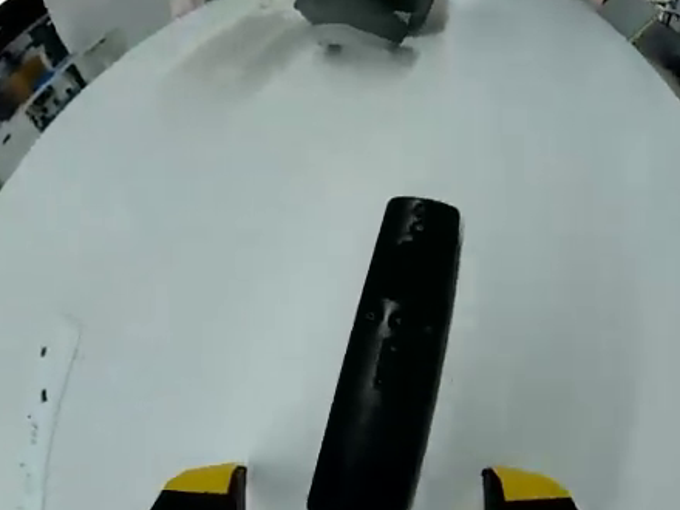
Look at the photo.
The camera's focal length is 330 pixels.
The front-to-back separation from the surface at x=374, y=113 back to the surface at x=167, y=90 is 0.10 meters.
A string stretched from the surface at x=133, y=144 to the surface at x=167, y=90 would measure 0.10 meters.
The camera sees the surface at x=133, y=144 at a depth of 0.27 meters.
Between the surface at x=503, y=118 and the surface at x=280, y=299, the distance is 0.20 meters.
From the lens, the surface at x=626, y=184 is about 0.17 meters away.
